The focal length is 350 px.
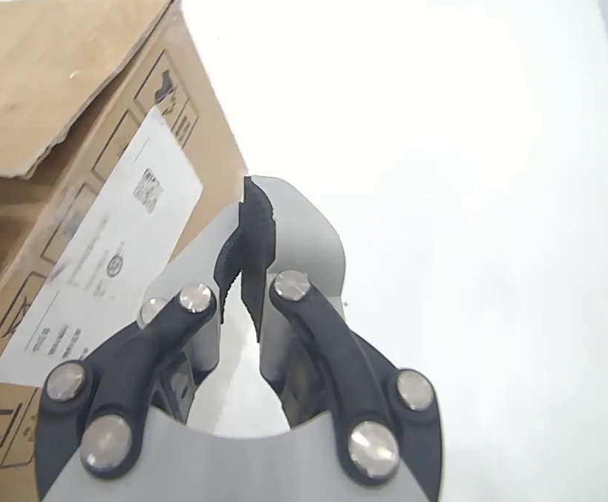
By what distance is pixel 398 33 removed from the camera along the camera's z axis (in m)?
0.341

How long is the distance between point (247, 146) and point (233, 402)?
20.6cm

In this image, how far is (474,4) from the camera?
0.344m

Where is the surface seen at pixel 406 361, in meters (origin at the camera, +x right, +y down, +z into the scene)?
(0.064, 0.068, 0.241)

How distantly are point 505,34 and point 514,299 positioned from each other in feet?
0.836

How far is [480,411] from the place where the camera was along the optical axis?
0.749 ft

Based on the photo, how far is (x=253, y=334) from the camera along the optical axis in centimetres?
25.9

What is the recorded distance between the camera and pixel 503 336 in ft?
0.792

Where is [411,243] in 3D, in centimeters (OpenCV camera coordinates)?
(7.6, -0.7, 26.7)

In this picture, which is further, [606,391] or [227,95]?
[227,95]

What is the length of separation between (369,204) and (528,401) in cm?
15.6

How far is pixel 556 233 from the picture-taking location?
0.261 m

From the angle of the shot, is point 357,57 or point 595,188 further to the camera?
point 357,57

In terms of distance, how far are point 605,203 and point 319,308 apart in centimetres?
27.8

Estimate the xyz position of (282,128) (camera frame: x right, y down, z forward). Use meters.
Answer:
(-0.019, -0.113, 0.315)

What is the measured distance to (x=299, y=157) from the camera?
0.302 m

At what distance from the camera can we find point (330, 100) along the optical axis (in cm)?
32.0

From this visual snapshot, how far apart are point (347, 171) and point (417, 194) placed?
0.187ft

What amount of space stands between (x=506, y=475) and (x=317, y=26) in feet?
1.316

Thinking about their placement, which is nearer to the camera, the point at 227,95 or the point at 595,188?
the point at 595,188

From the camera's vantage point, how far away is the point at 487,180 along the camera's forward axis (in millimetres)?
279
